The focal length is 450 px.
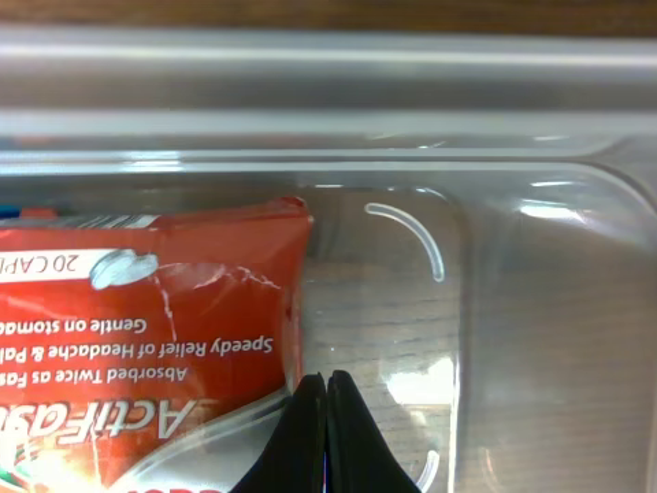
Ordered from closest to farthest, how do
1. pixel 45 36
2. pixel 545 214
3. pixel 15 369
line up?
pixel 15 369
pixel 45 36
pixel 545 214

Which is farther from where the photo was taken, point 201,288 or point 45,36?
point 45,36

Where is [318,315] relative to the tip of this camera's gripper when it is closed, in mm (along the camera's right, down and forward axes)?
(-2, -14, 35)

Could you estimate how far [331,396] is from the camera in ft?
0.28

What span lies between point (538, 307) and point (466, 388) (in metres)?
0.03

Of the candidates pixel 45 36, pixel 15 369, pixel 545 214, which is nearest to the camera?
pixel 15 369

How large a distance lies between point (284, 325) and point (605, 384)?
0.12 m

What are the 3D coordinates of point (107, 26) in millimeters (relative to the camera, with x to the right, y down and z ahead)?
(-57, -57, 113)

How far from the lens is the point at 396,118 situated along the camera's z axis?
0.409 ft

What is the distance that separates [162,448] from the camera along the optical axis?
0.282 ft

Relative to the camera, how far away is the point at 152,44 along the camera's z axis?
115mm

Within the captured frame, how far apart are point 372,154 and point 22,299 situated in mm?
90

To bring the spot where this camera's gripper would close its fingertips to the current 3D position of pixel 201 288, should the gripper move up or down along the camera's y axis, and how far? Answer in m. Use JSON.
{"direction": "up", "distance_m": 0.026}

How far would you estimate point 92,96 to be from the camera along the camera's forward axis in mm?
115

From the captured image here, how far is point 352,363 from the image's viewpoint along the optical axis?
133 millimetres

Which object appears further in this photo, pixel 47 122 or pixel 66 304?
pixel 47 122

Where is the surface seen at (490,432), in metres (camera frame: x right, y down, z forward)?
(0.052, 0.060, 0.142)

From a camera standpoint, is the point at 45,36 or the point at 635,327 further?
the point at 635,327

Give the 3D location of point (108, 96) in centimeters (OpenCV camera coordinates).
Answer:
(-5.8, -3.9, 11.5)

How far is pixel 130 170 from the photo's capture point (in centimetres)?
11.8

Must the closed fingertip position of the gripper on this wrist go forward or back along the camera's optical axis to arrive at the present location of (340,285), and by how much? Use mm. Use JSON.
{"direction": "forward", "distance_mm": 35}

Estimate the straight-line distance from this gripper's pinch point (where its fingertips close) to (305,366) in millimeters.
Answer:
38

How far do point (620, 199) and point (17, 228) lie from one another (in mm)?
158

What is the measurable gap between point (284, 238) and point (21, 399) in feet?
0.19

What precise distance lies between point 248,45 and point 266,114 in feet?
0.06

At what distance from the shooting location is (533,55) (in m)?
0.13

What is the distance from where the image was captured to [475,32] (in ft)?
0.41
